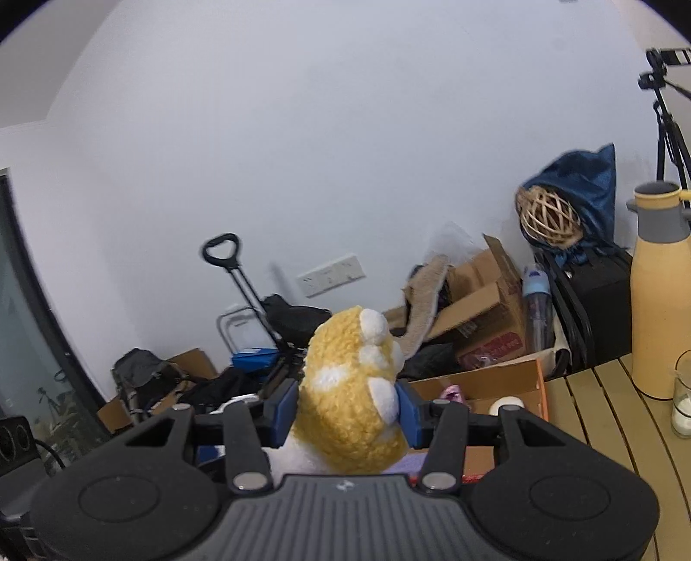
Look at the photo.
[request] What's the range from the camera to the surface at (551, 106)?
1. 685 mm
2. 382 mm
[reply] 1
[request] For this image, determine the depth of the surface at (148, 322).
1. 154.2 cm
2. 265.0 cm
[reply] 1
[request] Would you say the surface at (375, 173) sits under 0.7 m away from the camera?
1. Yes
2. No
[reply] 2
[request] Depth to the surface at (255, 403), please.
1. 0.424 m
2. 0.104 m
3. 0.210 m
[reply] 2
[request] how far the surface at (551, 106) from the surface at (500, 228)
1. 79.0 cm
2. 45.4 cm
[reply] 2
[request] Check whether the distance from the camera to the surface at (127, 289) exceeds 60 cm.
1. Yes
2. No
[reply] 1
